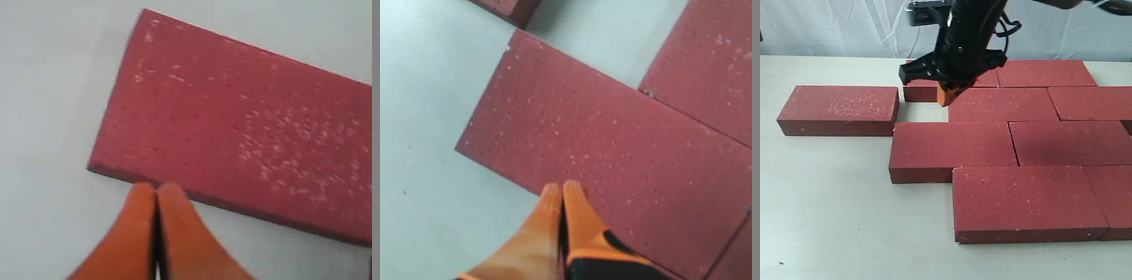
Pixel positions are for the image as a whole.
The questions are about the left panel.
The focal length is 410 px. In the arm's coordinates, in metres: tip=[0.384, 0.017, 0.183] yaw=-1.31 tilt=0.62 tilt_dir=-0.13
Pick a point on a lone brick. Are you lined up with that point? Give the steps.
Lone brick: pixel (262, 141)
Where the gripper would land if lowered straight down: (82, 203)
Gap right in the picture ≈ 0.123 m
Gap up in the picture ≈ 0.044 m
Picture right, in the arm's axes = (cos(yaw), sin(yaw)) = (cos(-1.31), sin(-1.31)) = (0.258, -0.966)
Picture up, in the arm's axes = (-sin(yaw), cos(yaw)) = (0.966, 0.258)
Move = gap right * picture right + gap up * picture up = 0.123 * (0.258, -0.966) + 0.044 * (0.966, 0.258) = (0.074, -0.107) m
Target = tip + move = (0.384, 0.017) + (0.074, -0.107) = (0.458, -0.090) m
Distance to move = sqrt(0.074^2 + (-0.107)^2) = 0.130 m
Lined up (within 0.02 m)? 0.130 >= 0.02, so no
